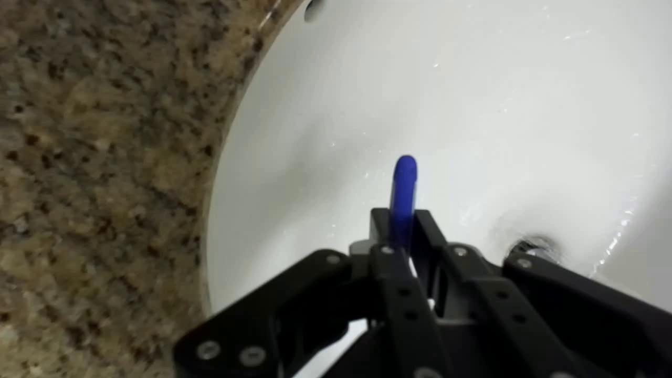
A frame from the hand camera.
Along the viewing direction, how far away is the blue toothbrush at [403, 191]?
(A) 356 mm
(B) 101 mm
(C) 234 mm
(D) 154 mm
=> (D) 154 mm
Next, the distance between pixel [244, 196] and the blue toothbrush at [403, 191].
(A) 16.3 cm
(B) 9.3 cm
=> (B) 9.3 cm
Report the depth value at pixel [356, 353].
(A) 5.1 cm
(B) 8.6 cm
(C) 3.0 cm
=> (B) 8.6 cm
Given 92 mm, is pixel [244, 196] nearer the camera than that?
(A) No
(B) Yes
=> (A) No
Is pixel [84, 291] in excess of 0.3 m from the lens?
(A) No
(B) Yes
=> (A) No
